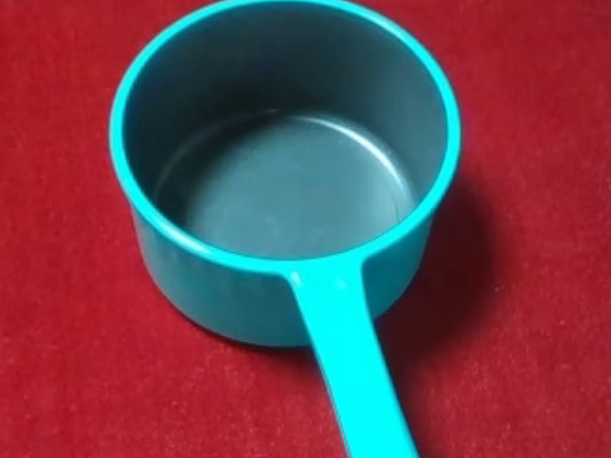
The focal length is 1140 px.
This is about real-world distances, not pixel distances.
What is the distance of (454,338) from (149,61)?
0.140 metres

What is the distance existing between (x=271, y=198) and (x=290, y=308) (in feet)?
0.247

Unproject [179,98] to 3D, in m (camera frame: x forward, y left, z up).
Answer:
(0.408, 0.045, 0.047)

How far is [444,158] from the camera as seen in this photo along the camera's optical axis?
35.9cm

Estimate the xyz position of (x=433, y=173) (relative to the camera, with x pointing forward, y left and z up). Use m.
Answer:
(0.389, -0.043, 0.019)

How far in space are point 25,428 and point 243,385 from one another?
7.3 centimetres

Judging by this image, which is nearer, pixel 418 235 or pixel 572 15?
pixel 418 235

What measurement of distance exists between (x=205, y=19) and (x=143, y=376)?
0.407 ft

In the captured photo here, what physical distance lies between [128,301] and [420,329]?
0.102 m

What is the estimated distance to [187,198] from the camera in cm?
41.7

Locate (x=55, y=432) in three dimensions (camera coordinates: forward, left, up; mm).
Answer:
(370, 82, -67)

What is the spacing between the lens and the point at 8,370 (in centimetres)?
38.2

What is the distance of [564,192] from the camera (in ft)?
1.424

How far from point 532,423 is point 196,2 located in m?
0.224

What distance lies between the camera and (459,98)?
0.459m

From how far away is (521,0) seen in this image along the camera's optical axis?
1.604ft

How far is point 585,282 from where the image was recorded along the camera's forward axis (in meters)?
0.412

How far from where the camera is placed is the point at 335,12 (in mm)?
397

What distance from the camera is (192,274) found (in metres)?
0.358
